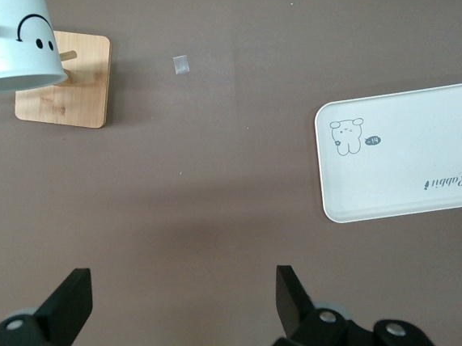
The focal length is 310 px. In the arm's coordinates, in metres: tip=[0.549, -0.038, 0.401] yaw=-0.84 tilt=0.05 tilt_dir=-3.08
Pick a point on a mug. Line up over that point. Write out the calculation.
Mug: pixel (2, 40)
Going straight down, the gripper lands at: (207, 160)
Offset right in the picture ≈ -0.169 m
Offset up in the picture ≈ 0.152 m
Picture right, in the arm's axes = (cos(yaw), sin(yaw)) = (cos(-0.84), sin(-0.84)) = (0.667, -0.745)
Picture up, in the arm's axes = (-sin(yaw), cos(yaw)) = (0.745, 0.667)
Move = offset right · picture right + offset up · picture up = -0.169 · (0.667, -0.745) + 0.152 · (0.745, 0.667) = (0.001, 0.227) m
Target = tip + move = (0.549, -0.038) + (0.001, 0.227) = (0.550, 0.189) m
Length of the move = √(0.001² + 0.227²) = 0.227 m
Lined up to begin with (within 0.02 m)? 0.227 ≥ 0.02, so no
